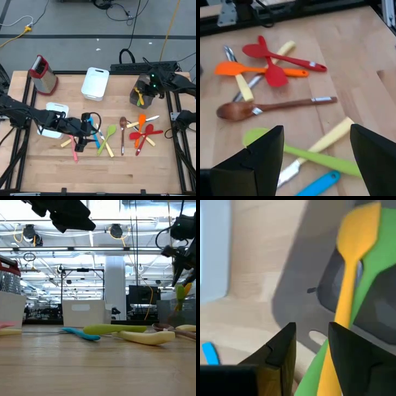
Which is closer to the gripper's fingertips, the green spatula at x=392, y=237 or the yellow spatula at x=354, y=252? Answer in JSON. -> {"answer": "yellow spatula"}
